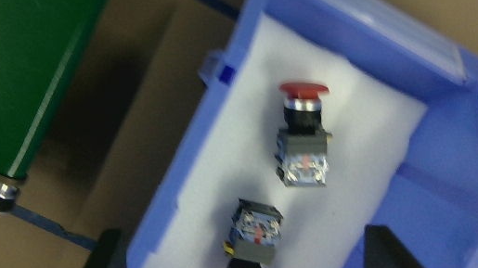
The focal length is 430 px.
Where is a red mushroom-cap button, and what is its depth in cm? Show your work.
Location: (296, 89)
Edges: (280, 89), (326, 92)
Span in pixels = √((326 − 280)² + (92 − 89)²) = 46 px
Actual span ≈ 3.6 cm
Depth = focal length × actual span ÷ span in pixels = 430 × 3.6 ÷ 46 = 33.7 cm
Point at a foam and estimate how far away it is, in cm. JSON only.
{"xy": [372, 119], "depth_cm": 38.0}
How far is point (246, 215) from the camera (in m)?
0.348
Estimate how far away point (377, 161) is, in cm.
38.3
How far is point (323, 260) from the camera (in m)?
0.385
